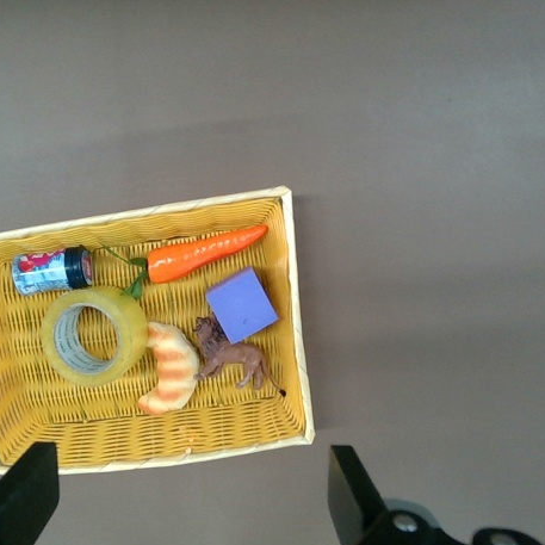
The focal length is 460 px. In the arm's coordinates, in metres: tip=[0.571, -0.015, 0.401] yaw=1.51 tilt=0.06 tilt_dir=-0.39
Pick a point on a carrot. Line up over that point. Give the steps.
Carrot: at (173, 261)
Spot straight below the gripper: (220, 289)
Gap right in the image ~ -0.053 m
Gap up in the image ~ 0.029 m
Image right, in the arm's axes = (cos(yaw), sin(yaw)) = (cos(1.51), sin(1.51)) = (0.061, 0.998)
Image up, in the arm's axes = (-sin(yaw), cos(yaw)) = (-0.998, 0.061)
Move = gap right * image right + gap up * image up = -0.053 * (0.061, 0.998) + 0.029 * (-0.998, 0.061) = (-0.032, -0.051) m
New position = tip + move = (0.571, -0.015) + (-0.032, -0.051) = (0.539, -0.066) m
Length of the move = sqrt((-0.032)**2 + (-0.051)**2) = 0.060 m
Lined up already (within 0.02 m)? 0.060 >= 0.02, so no
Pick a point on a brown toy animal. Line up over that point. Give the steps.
Brown toy animal: at (218, 351)
Spot straight below the gripper: (220, 289)
Gap right in the image ~ -0.003 m
Gap up in the image ~ -0.076 m
Image right, in the arm's axes = (cos(yaw), sin(yaw)) = (cos(1.51), sin(1.51)) = (0.061, 0.998)
Image up, in the arm's axes = (-sin(yaw), cos(yaw)) = (-0.998, 0.061)
Move = gap right * image right + gap up * image up = -0.003 * (0.061, 0.998) + (-0.076) * (-0.998, 0.061) = (0.076, -0.008) m
New position = tip + move = (0.571, -0.015) + (0.076, -0.008) = (0.647, -0.023) m
Length of the move = sqrt(0.076**2 + (-0.008)**2) = 0.076 m
Lined up already (within 0.02 m)? 0.076 >= 0.02, so no
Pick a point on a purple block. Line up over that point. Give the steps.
Purple block: at (240, 303)
Spot straight below the gripper: (220, 289)
Gap right in the image ~ 0.021 m
Gap up in the image ~ -0.015 m
Image right, in the arm's axes = (cos(yaw), sin(yaw)) = (cos(1.51), sin(1.51)) = (0.061, 0.998)
Image up, in the arm's axes = (-sin(yaw), cos(yaw)) = (-0.998, 0.061)
Move = gap right * image right + gap up * image up = 0.021 * (0.061, 0.998) + (-0.015) * (-0.998, 0.061) = (0.016, 0.020) m
New position = tip + move = (0.571, -0.015) + (0.016, 0.020) = (0.587, 0.005) m
Length of the move = sqrt(0.016**2 + 0.020**2) = 0.026 m
Lined up already (within 0.02 m)? 0.026 >= 0.02, so no
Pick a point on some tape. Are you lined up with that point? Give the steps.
Tape: at (67, 354)
Spot straight below the gripper: (220, 289)
Gap right in the image ~ -0.179 m
Gap up in the image ~ -0.078 m
Image right, in the arm's axes = (cos(yaw), sin(yaw)) = (cos(1.51), sin(1.51)) = (0.061, 0.998)
Image up, in the arm's axes = (-sin(yaw), cos(yaw)) = (-0.998, 0.061)
Move = gap right * image right + gap up * image up = -0.179 * (0.061, 0.998) + (-0.078) * (-0.998, 0.061) = (0.067, -0.183) m
New position = tip + move = (0.571, -0.015) + (0.067, -0.183) = (0.638, -0.198) m
Length of the move = sqrt(0.067**2 + (-0.183)**2) = 0.195 m
Lined up (within 0.02 m)? 0.195 >= 0.02, so no
